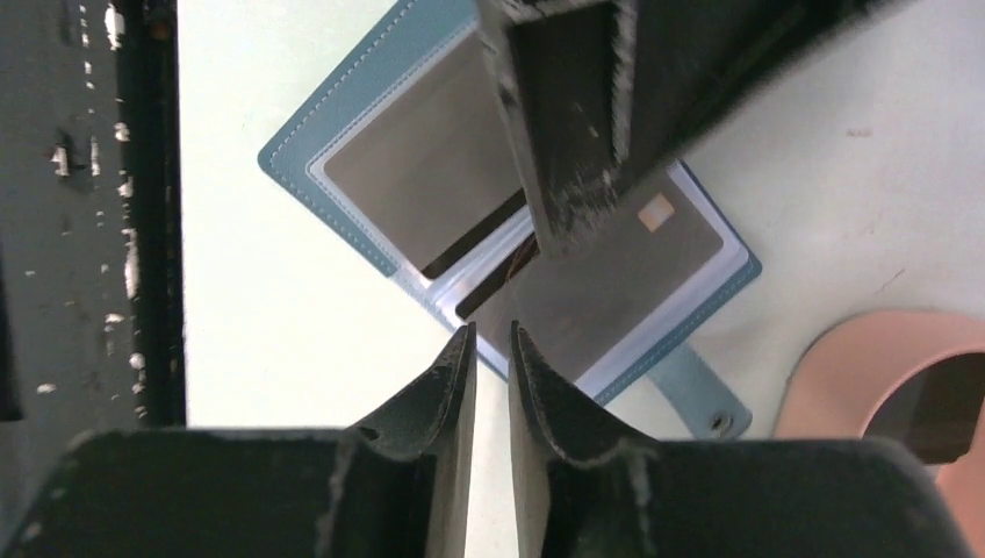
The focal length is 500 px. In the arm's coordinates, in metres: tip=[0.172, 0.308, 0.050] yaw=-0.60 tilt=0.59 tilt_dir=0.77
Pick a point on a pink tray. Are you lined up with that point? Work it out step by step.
Pink tray: at (860, 372)
Where the gripper would land: (480, 299)
Error right in the image ≈ 0.138 m
Error up in the image ≈ -0.026 m
Image right, in the arm's axes = (cos(yaw), sin(yaw)) = (cos(-0.60), sin(-0.60)) = (0.825, -0.565)
Image up, in the arm's axes = (-sin(yaw), cos(yaw)) = (0.565, 0.825)
Move = error right × image right + error up × image up = 0.138 × (0.825, -0.565) + (-0.026) × (0.565, 0.825) = (0.099, -0.099) m
Goal = tip + move = (0.172, 0.308) + (0.099, -0.099) = (0.271, 0.209) m
Length of the move = √(0.099² + (-0.099)²) = 0.140 m
Lined up (within 0.02 m)? 0.140 ≥ 0.02, so no
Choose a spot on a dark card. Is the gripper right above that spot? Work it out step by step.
Dark card: at (929, 407)
Where the gripper would land: (480, 299)
Error right in the image ≈ 0.199 m
Error up in the image ≈ -0.059 m
Image right, in the arm's axes = (cos(yaw), sin(yaw)) = (cos(-0.60), sin(-0.60)) = (0.825, -0.565)
Image up, in the arm's axes = (-sin(yaw), cos(yaw)) = (0.565, 0.825)
Move = error right × image right + error up × image up = 0.199 × (0.825, -0.565) + (-0.059) × (0.565, 0.825) = (0.131, -0.161) m
Goal = tip + move = (0.172, 0.308) + (0.131, -0.161) = (0.303, 0.147) m
Length of the move = √(0.131² + (-0.161)²) = 0.208 m
Lined up (within 0.02 m)? 0.208 ≥ 0.02, so no
